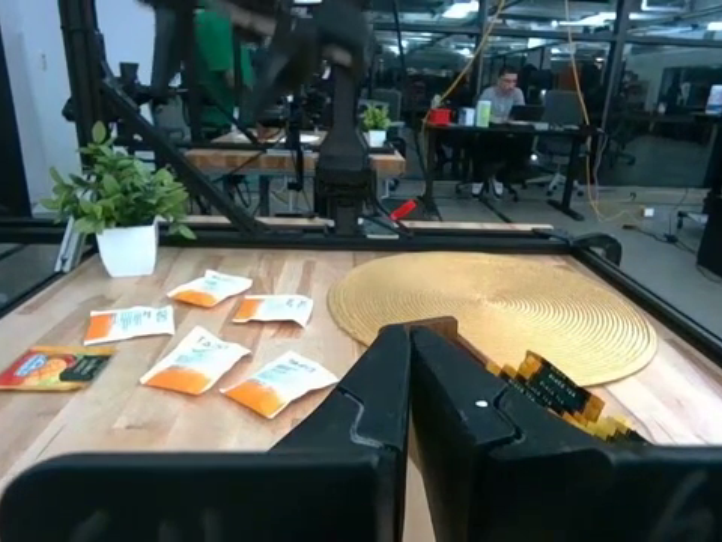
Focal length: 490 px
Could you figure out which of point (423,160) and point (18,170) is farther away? point (423,160)
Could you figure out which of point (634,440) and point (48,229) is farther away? point (48,229)
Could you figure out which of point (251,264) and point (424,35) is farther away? point (424,35)
